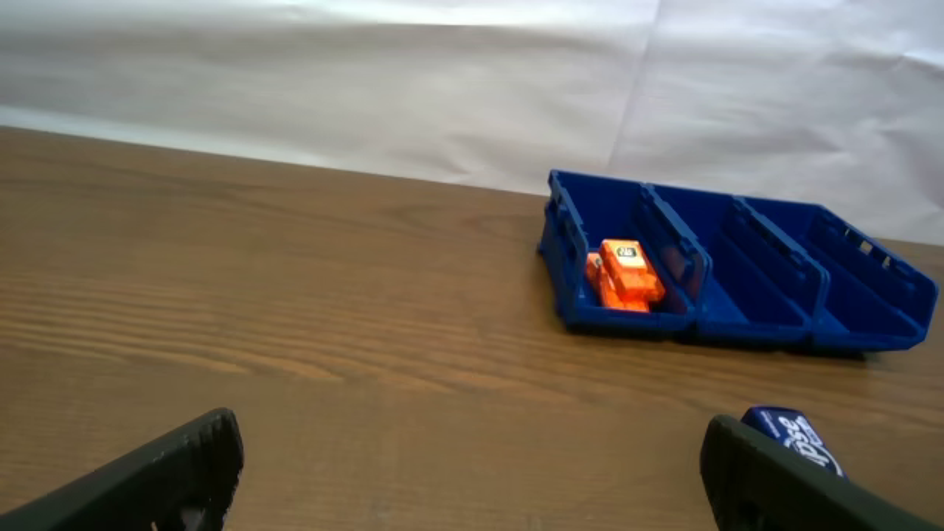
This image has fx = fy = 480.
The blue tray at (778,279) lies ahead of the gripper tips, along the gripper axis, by 311mm.
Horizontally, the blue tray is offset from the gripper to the right.
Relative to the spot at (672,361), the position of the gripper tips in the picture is lower.
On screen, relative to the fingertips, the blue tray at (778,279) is higher.
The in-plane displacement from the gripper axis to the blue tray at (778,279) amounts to 256mm right and 121mm down.
